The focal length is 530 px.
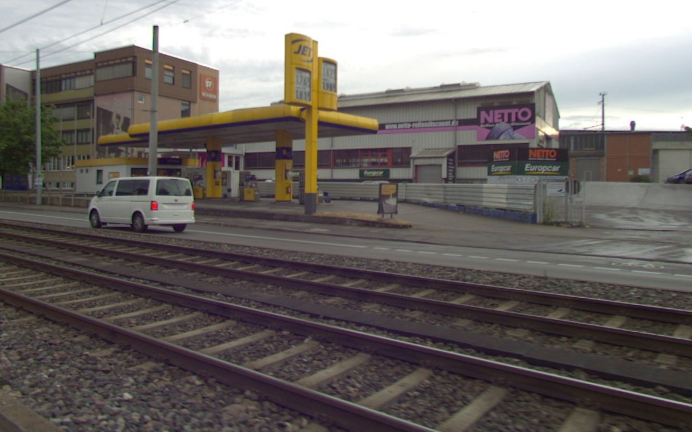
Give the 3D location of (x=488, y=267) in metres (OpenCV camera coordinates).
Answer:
(2.90, 1.01, 11.19)

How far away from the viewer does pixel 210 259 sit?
11685 mm

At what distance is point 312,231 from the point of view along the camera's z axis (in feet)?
69.9

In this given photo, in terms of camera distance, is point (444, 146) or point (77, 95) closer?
point (444, 146)

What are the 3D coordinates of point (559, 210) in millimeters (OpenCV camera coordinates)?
(8513, -247, 21898)

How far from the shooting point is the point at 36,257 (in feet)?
37.6

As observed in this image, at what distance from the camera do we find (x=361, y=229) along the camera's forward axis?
2185 cm

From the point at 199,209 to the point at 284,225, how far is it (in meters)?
6.39

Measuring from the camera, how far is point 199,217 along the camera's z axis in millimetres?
17581

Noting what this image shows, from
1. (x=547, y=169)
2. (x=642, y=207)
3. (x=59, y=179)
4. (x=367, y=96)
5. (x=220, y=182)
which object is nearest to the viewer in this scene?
(x=547, y=169)

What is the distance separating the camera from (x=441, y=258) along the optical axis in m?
13.2

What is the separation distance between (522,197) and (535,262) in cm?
1104

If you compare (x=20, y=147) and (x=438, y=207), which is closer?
(x=438, y=207)

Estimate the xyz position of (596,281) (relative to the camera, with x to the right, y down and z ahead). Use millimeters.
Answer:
(4234, 1060, 9441)

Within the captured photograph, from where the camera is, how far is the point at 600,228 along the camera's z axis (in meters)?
21.2

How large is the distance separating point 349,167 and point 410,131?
7398 millimetres

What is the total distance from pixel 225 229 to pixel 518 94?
32554mm

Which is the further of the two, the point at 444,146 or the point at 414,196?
the point at 444,146

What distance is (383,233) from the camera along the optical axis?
66.6 ft

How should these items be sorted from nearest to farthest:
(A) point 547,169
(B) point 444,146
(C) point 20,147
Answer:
(A) point 547,169
(C) point 20,147
(B) point 444,146

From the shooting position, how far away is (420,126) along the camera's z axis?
51.4 meters

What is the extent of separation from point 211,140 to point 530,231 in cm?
2444

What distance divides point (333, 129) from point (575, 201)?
545 inches
